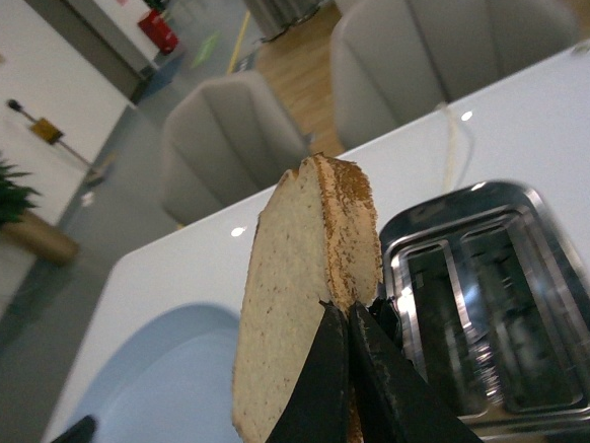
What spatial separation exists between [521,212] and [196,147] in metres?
0.899

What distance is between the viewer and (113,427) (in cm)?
29.5

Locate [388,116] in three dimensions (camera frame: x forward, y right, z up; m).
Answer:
(0.899, 0.210, 0.236)

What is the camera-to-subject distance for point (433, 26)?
2.722ft

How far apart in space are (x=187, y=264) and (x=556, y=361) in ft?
2.445

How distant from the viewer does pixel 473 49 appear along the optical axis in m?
0.826

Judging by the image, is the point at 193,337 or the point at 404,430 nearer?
the point at 404,430

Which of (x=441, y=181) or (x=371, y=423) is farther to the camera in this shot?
(x=441, y=181)

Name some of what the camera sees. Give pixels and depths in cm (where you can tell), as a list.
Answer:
- bread (300, 276): 11.9 cm
- toaster (498, 306)

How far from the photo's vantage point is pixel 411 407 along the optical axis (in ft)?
0.214

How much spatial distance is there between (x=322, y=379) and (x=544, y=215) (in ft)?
1.009

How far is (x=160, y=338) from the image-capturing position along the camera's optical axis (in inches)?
11.97

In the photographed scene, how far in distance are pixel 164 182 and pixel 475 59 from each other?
80.2 cm

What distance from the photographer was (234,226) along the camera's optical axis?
86.6 centimetres

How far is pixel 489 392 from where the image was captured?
264mm

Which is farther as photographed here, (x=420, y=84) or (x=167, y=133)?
(x=167, y=133)

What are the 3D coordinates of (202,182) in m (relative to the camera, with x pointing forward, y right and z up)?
(1.148, -0.263, 0.110)

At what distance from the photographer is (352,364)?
0.285ft
